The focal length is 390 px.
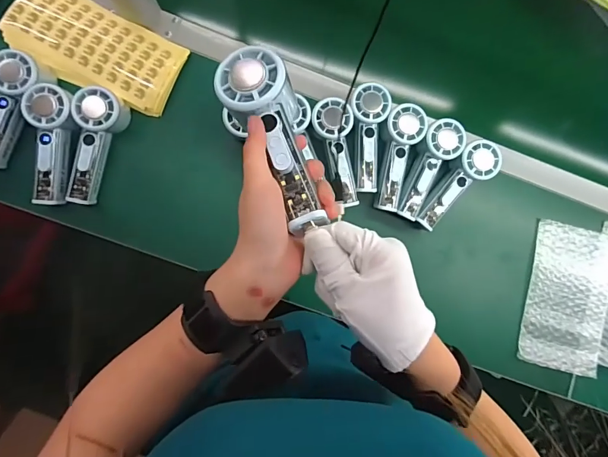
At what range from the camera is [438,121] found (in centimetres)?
53.5

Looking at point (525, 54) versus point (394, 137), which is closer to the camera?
point (394, 137)

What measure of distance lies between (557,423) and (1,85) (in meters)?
1.739

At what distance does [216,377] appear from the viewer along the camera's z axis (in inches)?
11.48

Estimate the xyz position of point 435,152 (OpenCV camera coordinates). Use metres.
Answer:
(0.187, -0.110, 0.538)

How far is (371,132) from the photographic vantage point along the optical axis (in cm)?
53.8

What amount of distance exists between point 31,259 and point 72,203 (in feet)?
2.862

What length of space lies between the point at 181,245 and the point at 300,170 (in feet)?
1.181

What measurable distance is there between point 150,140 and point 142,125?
0.023 meters

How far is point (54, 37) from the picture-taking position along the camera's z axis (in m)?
0.524

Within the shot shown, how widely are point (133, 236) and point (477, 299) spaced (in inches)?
20.77

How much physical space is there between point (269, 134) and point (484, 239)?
0.455 meters

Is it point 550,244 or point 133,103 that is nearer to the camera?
point 133,103

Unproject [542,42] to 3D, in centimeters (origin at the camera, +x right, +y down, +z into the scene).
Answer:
(58.5, -45.6, 88.7)

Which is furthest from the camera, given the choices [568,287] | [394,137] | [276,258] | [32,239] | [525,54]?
[32,239]

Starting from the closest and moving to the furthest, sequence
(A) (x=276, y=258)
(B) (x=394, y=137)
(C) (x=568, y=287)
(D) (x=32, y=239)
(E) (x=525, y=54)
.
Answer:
1. (A) (x=276, y=258)
2. (B) (x=394, y=137)
3. (C) (x=568, y=287)
4. (E) (x=525, y=54)
5. (D) (x=32, y=239)

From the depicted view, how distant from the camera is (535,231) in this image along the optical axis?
0.604 meters

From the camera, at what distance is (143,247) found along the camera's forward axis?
1.892ft

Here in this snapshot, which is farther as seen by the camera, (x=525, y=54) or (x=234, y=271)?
(x=525, y=54)

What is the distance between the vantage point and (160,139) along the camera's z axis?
56.8cm

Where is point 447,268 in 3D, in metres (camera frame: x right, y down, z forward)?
(0.226, 0.059, 0.615)

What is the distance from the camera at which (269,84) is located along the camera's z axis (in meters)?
0.292

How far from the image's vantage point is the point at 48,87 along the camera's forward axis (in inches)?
19.34
